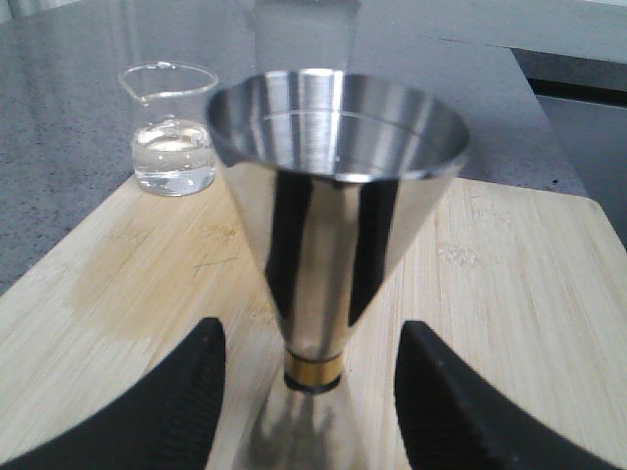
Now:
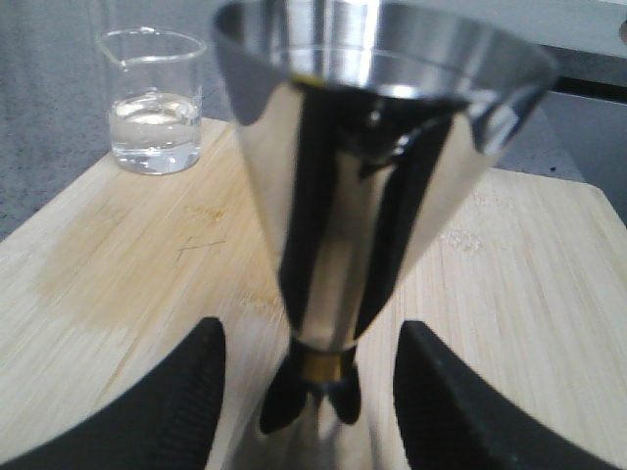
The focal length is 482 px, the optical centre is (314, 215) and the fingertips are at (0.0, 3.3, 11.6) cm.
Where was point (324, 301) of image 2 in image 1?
[308, 319]
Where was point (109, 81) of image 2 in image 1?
[131, 111]
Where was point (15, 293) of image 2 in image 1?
[53, 307]
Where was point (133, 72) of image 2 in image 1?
[153, 105]
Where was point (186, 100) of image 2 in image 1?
[201, 126]
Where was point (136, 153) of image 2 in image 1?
[157, 176]
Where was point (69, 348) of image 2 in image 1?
[100, 355]
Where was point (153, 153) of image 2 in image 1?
[172, 175]
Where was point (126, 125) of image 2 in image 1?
[147, 152]
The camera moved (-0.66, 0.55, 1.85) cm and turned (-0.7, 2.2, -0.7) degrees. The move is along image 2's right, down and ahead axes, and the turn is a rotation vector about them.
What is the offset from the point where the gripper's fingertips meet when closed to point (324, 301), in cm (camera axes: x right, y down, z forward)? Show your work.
Same point in image 1: (308, 319)
Lens distortion: small
Corrected for the turn = (308, 319) rotated by (0.7, -2.2, 0.7) degrees = (288, 313)
Parallax in x = 288 − 324 = -36 px
Pixels from centre = 288 − 314 = -26 px
Depth = (focal length × move right − pixels from centre × move ahead) / parallax = (482 × (-0.66) − (-26) × 1.85) / (-36) = (-318.12 − (-48.1)) / (-36) = -270.02 / (-36) = 7.5 cm
Right of the camera = (x − centre x) × depth / focal length = (324 − 314) × 7.5 / 482 = 0.2 cm
Down from the camera = (y − centre y) × depth / focal length = (301 − 215) × 7.5 / 482 = 1.3 cm
From the fingertips = (right, down, depth) − fingertips = (0.2, 1.3, 7.5) − (0.0, 3.3, 11.6) = (0.2, -2.0, -4.1) cm
If I closed now, would that point be between the fingertips? no
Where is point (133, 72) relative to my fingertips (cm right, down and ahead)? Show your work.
Same point in image 1: (153, 105)
Lens distortion: small
Corrected for the turn = (153, 105) rotated by (0.7, -2.2, 0.7) degrees = (133, 95)
Parallax in y = 95 − 72 = 23 px
Pixels from centre = 95 − 215 = -120 px
Depth = (focal length × move down − pixels from centre × move ahead) / parallax = (482 × 0.55 − (-120) × 1.85) / 23 = (265.1 − (-222)) / 23 = 487.1 / 23 = 21.2 cm
Right of the camera = (x − centre x) × depth / focal length = (133 − 314) × 21.2 / 482 = -8.0 cm
Down from the camera = (y − centre y) × depth / focal length = (72 − 215) × 21.2 / 482 = -6.3 cm
From the fingertips = (right, down, depth) − fingertips = (-8.0, -6.3, 21.2) − (0.0, 3.3, 11.6) = (-8.0, -9.6, 9.6) cm
If I closed now, would that point be between the fingertips? no
